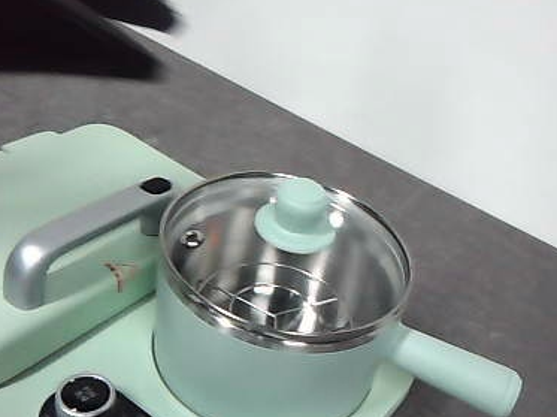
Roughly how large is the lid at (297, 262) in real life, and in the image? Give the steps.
Physical size: about 15.2 cm
Opposite edges: (162, 251), (409, 271)
Size in the image = sqrt((409 - 162)^2 + (271 - 251)^2) = 248 px
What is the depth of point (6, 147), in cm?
53.1
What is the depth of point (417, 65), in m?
0.76
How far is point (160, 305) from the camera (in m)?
0.40
